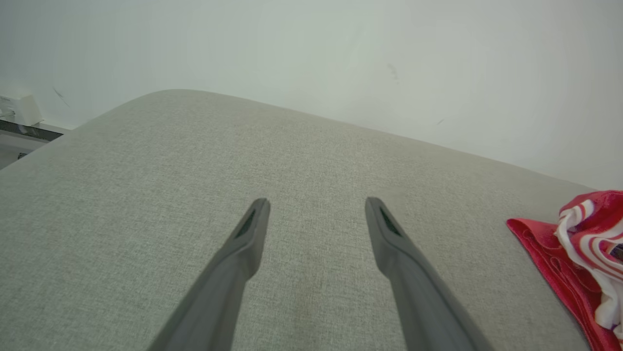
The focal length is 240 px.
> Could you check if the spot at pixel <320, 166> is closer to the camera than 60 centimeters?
yes
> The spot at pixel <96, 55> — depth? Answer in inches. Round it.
I'd say 24 inches.
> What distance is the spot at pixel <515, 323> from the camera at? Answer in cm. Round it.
About 17 centimeters.
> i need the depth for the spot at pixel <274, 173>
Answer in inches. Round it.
It's roughly 10 inches from the lens.
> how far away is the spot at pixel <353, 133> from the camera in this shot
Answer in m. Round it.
That's 0.38 meters.
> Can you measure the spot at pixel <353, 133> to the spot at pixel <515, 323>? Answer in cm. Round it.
They're about 28 centimeters apart.
